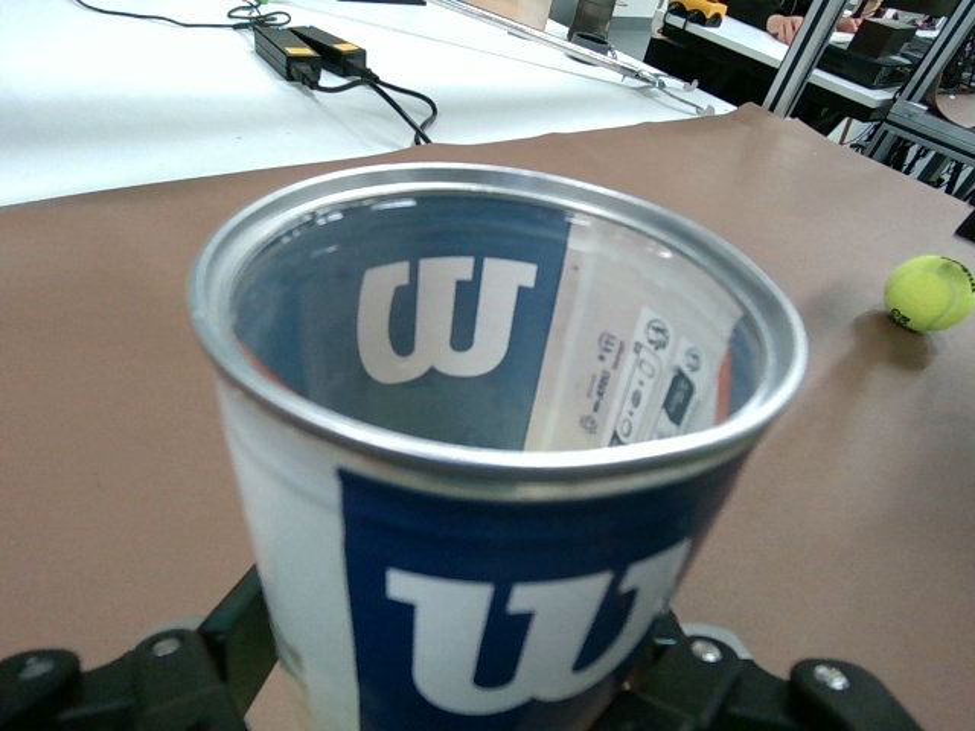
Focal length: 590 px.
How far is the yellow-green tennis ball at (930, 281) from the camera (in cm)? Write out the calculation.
True span ~ 6.5 cm
Edges: (930, 255), (930, 329)
Span in pixels = 329 - 255 = 74 px
Distance = focal length * true span / span in pixels = 590 * 6.5 / 74 = 51.8 cm
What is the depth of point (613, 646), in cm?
9.1
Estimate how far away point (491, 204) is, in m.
0.135
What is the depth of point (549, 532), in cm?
7.2
